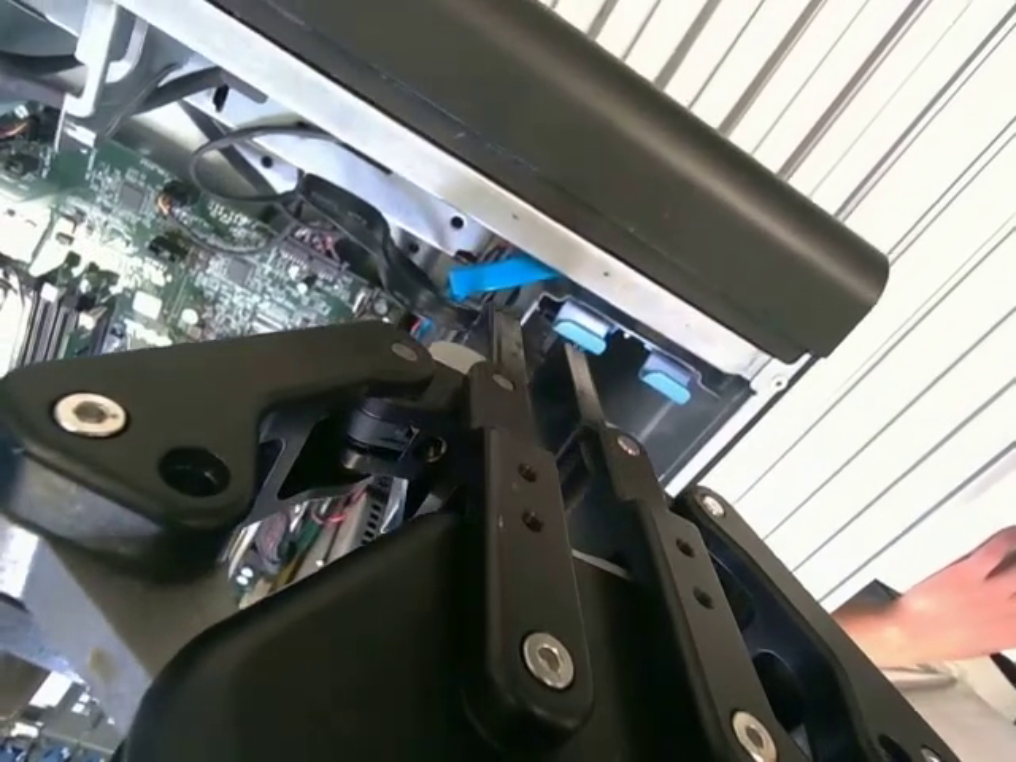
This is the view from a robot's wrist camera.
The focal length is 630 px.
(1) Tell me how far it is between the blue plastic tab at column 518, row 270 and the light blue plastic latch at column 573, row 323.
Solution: Somewhere around 0.023m.
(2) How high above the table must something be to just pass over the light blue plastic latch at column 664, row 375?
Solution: It reaches 0.156m.
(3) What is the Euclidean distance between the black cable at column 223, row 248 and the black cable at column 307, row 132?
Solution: I get 0.129m.
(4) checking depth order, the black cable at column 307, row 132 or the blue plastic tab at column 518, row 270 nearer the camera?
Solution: The blue plastic tab is closest.
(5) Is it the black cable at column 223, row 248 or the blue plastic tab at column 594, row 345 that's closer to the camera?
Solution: The blue plastic tab is the nearer one.
